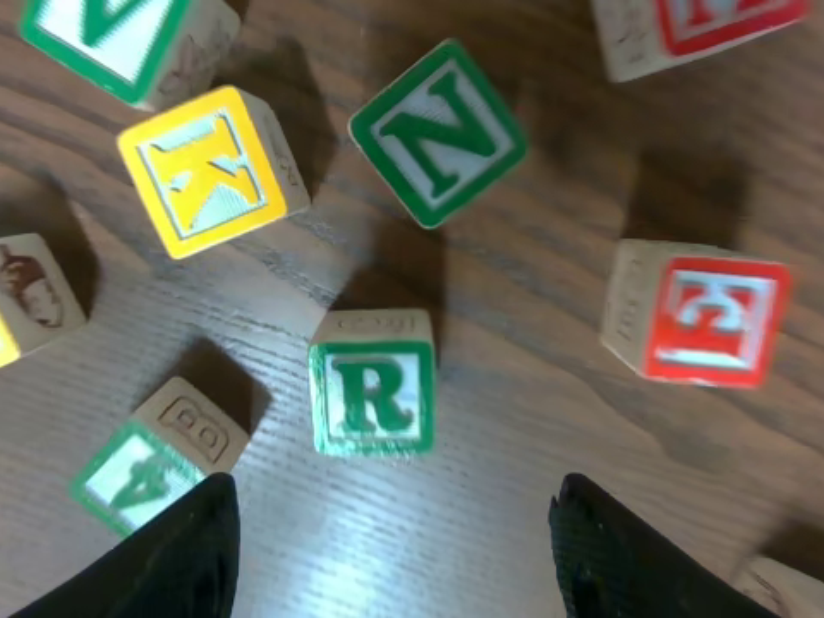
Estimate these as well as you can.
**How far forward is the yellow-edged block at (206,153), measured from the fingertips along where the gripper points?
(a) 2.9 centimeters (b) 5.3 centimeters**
b

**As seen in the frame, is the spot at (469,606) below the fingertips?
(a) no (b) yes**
b

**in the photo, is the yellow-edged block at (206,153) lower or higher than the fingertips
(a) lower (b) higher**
b

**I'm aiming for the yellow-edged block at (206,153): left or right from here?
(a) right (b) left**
b

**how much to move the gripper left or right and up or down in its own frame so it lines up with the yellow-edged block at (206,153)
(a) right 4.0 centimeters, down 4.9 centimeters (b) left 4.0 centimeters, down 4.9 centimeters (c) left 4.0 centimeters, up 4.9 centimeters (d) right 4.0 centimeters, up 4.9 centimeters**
c

